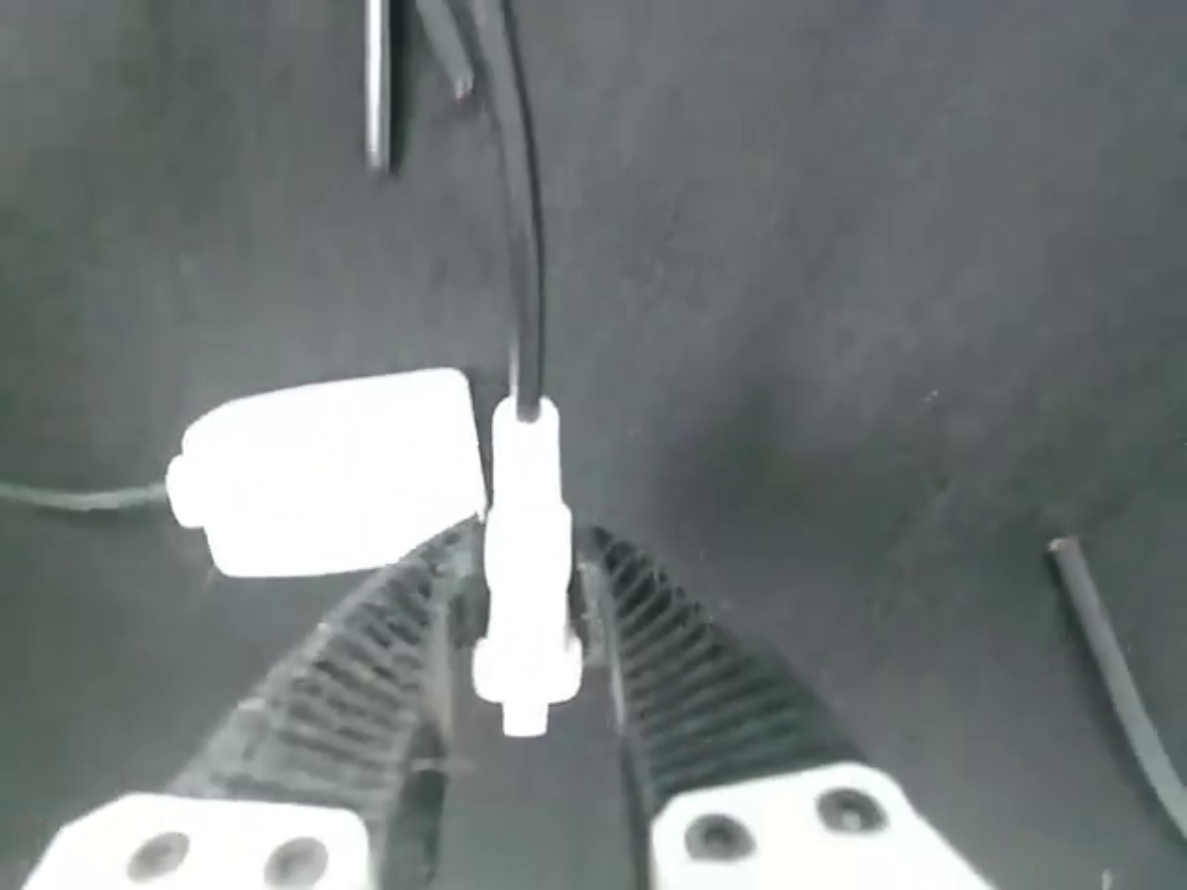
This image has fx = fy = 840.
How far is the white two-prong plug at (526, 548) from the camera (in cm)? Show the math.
Real size ≈ 4.8 cm
Opposite edges: (526, 419), (526, 737)
Apparent size = 737 - 419 = 318 px
Distance from the camera = focal length · real size / apparent size = 840 · 4.8 / 318 = 12.7 cm
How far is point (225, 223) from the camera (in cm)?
15.9
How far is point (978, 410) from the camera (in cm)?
16.5
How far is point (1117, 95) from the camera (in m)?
0.151
